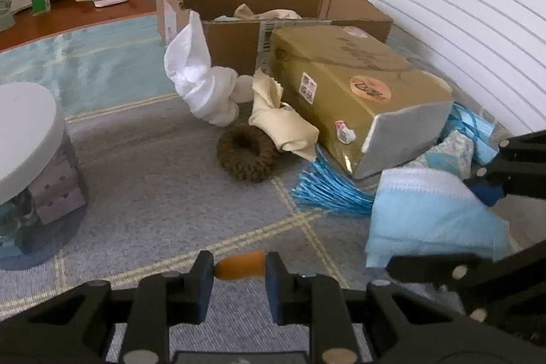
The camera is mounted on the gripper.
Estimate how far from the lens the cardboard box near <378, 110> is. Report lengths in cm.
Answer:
18.9 centimetres
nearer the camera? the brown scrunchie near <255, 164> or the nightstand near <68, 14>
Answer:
The brown scrunchie
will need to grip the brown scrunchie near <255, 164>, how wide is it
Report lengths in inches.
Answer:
1.6 inches
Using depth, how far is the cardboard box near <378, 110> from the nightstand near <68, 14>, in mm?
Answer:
649 millimetres
